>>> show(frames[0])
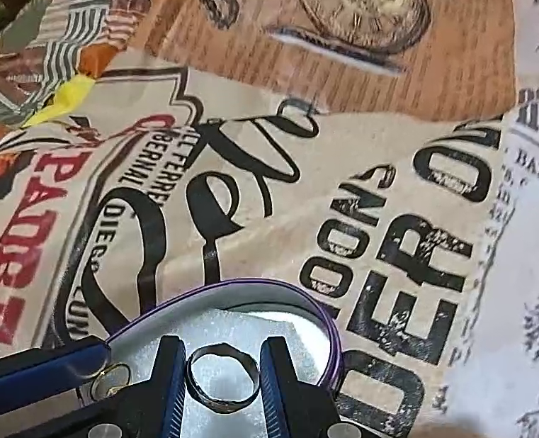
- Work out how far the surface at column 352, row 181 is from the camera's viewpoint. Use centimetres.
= 20.5
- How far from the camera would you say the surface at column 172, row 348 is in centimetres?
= 10.8
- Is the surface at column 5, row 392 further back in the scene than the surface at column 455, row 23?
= no
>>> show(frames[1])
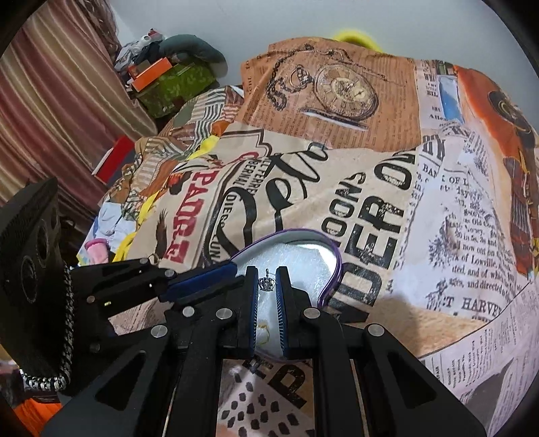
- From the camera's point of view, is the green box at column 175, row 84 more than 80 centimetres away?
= yes
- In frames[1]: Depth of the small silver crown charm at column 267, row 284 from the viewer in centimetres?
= 13.6
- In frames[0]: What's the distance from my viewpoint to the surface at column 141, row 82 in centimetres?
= 37.3
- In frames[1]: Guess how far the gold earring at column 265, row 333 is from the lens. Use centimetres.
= 14.0
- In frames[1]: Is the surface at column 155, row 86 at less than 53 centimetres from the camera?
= no
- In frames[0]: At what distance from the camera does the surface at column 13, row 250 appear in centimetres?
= 20.8
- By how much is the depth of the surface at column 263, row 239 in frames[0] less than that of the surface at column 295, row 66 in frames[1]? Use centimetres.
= 12.5
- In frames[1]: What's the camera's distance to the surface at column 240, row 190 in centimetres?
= 22.8
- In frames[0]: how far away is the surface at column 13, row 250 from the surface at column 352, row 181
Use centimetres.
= 18.1
